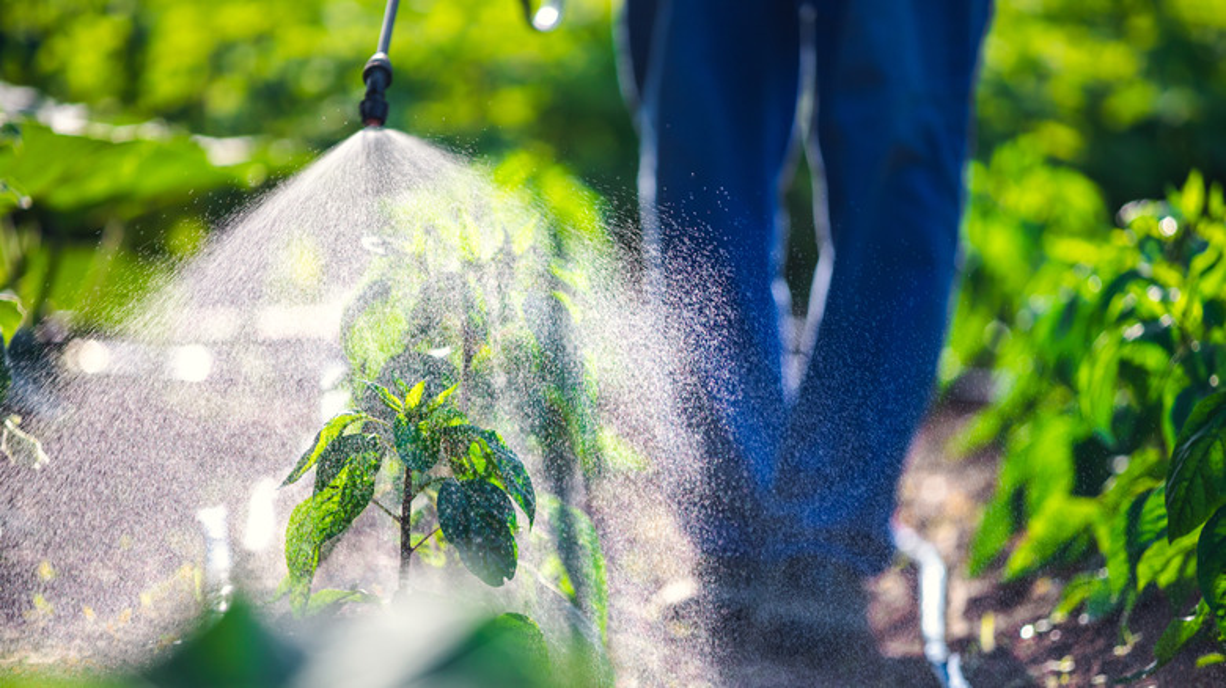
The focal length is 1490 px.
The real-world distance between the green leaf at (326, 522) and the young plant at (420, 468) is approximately 0.1 metres.
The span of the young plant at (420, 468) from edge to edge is 0.2 metres.
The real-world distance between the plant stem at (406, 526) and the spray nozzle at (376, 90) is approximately 0.5 metres.
